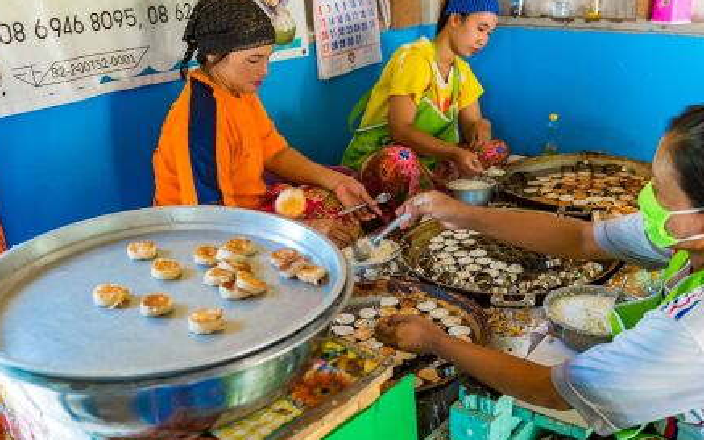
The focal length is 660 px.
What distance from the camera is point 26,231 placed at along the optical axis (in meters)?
2.75

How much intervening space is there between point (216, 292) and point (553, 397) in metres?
0.79

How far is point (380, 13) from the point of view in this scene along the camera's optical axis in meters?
4.48

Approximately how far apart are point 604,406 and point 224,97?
6.68ft

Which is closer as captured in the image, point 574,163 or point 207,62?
point 207,62

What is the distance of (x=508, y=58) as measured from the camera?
4516 mm

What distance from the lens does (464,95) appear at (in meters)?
3.93

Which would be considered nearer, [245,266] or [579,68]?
[245,266]

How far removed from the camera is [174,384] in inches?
41.4

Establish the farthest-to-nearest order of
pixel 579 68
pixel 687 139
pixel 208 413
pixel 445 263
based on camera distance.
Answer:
pixel 579 68 → pixel 445 263 → pixel 687 139 → pixel 208 413

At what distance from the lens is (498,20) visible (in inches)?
176

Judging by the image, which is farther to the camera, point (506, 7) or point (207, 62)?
point (506, 7)

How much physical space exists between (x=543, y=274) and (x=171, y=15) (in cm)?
198

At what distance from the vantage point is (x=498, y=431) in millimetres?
1588

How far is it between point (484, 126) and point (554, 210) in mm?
1125

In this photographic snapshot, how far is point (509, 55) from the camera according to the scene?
450 cm

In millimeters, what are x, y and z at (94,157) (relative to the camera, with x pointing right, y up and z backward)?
(-1101, 266, -2935)

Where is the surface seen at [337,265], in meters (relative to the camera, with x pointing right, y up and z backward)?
(-0.03, -0.10, -1.42)

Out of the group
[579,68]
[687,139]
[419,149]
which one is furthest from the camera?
[579,68]

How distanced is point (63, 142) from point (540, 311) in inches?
79.3

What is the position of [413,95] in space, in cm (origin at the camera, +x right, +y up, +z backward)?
(33, 66, -356)

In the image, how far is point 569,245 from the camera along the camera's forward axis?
2.10m

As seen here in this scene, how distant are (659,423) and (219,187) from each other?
1907mm
